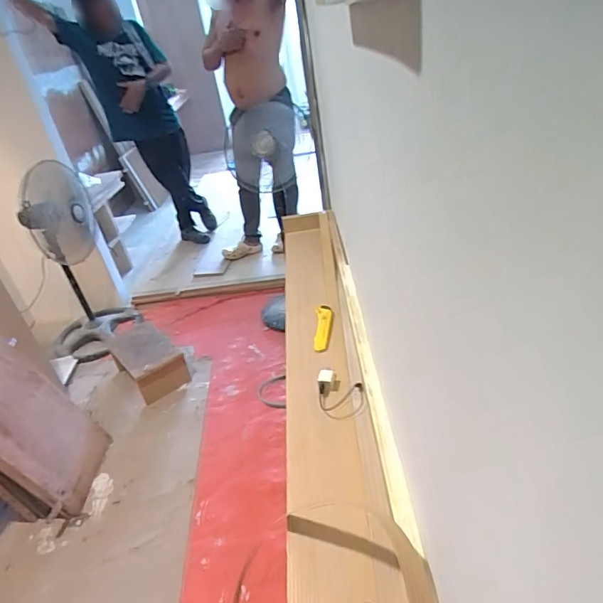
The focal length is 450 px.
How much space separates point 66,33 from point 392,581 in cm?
228.4

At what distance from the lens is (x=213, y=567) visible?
1.426m

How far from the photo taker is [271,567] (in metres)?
1.377

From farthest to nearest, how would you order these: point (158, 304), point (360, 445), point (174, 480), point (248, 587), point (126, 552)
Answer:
point (158, 304), point (174, 480), point (126, 552), point (248, 587), point (360, 445)

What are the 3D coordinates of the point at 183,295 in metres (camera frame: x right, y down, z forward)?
(-0.724, -0.037, 2.765)

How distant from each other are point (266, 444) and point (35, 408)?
86.6 cm

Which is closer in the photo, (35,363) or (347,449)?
(347,449)

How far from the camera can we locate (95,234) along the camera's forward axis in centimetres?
256.4

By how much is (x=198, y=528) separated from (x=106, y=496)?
421 millimetres

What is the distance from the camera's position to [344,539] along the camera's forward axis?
0.603 metres

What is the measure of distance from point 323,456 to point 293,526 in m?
0.113

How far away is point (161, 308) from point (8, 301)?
3.137 ft

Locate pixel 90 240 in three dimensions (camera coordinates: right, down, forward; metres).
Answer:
(-1.068, -0.308, 2.279)

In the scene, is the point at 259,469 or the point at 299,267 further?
the point at 259,469

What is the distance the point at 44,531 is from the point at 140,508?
34.5 cm

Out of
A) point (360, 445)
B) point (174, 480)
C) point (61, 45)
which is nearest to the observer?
point (360, 445)

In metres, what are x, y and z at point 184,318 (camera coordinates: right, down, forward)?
(-0.701, 0.100, 2.696)

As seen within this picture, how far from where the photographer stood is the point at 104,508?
5.401 ft

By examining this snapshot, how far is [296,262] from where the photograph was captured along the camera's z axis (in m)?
1.416

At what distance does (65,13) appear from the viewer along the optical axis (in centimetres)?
174.1

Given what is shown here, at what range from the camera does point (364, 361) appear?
79.8 cm

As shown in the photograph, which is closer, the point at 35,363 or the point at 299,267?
the point at 299,267

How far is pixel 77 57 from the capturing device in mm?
2125
